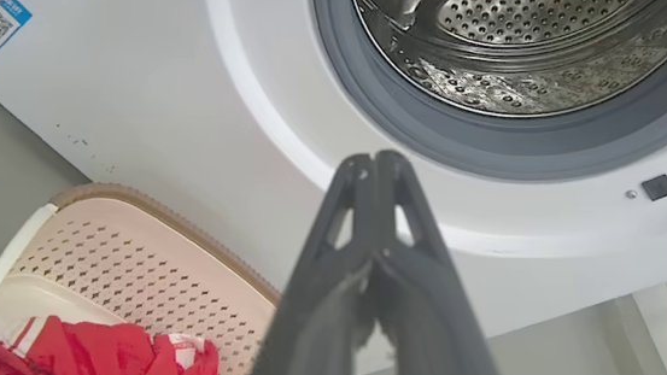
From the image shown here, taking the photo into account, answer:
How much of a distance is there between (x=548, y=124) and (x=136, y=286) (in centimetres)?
41.1

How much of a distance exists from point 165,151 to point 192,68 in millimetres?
104

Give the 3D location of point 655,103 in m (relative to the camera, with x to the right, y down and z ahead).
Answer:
(0.264, -0.068, 0.462)

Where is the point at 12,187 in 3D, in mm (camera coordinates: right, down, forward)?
(-304, -1, 587)

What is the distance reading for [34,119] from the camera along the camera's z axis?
0.588 meters

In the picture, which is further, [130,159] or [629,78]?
[130,159]

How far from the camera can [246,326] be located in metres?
0.609

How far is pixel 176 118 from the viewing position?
1.782ft

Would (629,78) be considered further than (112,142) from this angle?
No

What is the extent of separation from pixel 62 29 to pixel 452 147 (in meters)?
0.350

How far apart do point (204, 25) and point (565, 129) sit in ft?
1.053

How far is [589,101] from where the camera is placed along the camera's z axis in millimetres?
503

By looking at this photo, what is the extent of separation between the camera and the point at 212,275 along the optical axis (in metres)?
0.573

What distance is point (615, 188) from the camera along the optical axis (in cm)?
51.0

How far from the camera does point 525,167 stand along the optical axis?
1.695 ft

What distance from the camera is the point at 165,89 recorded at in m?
0.525

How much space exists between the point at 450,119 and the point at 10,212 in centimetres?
41.5

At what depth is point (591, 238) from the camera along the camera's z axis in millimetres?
542

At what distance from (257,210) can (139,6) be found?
222 millimetres

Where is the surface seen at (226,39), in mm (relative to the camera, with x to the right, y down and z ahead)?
(-88, -121, 486)
